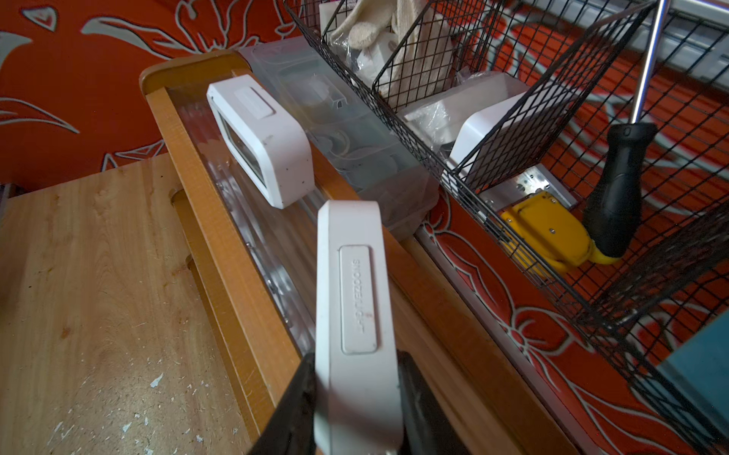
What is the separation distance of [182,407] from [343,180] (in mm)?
389

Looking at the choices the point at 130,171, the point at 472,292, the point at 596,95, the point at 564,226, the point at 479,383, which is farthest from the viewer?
the point at 130,171

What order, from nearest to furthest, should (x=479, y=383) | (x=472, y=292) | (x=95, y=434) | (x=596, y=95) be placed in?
(x=479, y=383) < (x=596, y=95) < (x=95, y=434) < (x=472, y=292)

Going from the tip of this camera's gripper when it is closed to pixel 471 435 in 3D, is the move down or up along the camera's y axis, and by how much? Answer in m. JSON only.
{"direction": "down", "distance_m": 0.045}

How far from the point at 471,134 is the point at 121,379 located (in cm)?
53.8

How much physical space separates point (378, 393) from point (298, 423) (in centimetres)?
2.4

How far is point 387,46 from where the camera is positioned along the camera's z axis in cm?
25.9

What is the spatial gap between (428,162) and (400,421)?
0.190 meters

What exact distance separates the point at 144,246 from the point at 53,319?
0.501 feet

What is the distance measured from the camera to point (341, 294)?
0.087m

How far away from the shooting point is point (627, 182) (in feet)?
0.573

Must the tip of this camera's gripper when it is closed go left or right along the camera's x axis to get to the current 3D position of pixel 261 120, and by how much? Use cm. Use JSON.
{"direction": "left", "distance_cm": 5.7}

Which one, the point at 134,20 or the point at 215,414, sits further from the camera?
the point at 134,20

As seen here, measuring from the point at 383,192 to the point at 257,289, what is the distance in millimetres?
231

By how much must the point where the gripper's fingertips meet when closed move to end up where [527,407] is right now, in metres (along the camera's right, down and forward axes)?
(0.083, 0.034, 0.029)

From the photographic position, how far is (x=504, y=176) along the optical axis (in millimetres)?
242

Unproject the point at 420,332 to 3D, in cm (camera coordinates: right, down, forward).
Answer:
(3.6, 5.9, 14.5)

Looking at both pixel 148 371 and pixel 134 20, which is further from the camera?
pixel 134 20

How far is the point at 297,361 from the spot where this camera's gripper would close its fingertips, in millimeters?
49

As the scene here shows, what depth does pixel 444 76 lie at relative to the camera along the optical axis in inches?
10.69

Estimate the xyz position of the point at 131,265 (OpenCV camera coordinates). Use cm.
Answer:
(-41.3, 7.5, 46.7)

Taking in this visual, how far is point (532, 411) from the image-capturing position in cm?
12.3

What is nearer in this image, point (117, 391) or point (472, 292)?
point (117, 391)

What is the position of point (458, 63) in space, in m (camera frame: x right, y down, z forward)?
(0.116, -0.168, 0.290)

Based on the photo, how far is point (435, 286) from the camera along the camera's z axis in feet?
0.512

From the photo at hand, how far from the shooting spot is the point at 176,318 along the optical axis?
1.376 ft

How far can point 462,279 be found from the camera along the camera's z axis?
1.637 ft
